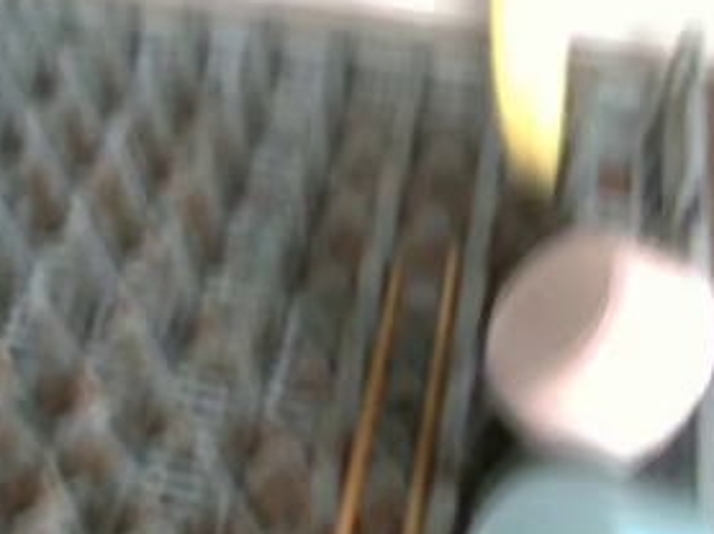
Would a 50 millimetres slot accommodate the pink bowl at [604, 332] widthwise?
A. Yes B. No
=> B. No
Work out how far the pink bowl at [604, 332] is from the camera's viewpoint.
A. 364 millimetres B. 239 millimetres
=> A. 364 millimetres
